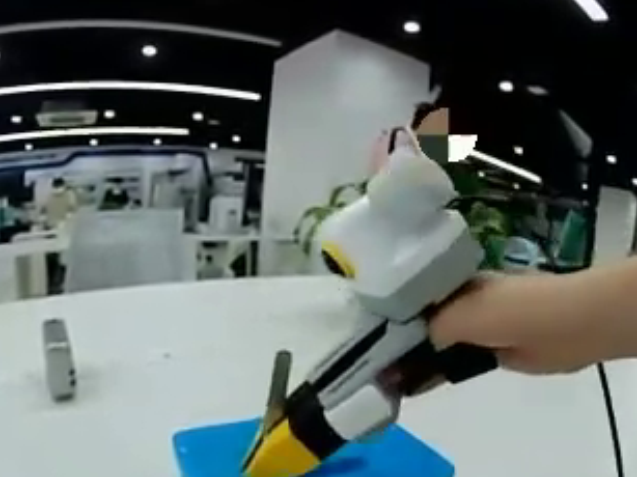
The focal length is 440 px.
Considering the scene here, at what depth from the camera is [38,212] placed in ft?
14.023

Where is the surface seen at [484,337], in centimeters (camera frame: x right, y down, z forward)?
(8.4, 4.6, 20.6)

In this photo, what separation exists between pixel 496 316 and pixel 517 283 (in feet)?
0.069

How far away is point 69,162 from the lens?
4.440 m

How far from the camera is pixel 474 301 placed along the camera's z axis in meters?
0.210

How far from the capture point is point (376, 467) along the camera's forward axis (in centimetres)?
32.0

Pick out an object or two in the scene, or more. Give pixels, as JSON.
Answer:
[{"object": "tweezers", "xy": [277, 386]}]

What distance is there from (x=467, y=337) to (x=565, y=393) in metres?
0.484

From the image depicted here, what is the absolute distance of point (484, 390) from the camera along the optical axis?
0.538 metres

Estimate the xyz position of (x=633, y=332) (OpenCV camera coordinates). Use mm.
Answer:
(150, 32, 167)

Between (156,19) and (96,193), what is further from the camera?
(96,193)

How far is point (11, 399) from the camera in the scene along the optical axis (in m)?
0.397

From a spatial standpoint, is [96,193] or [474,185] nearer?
[474,185]

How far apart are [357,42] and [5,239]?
13.355 ft

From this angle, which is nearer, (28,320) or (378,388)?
(378,388)

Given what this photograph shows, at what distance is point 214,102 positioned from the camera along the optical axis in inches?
197.99

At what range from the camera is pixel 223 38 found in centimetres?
378.7

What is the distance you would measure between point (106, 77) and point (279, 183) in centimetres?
249.5
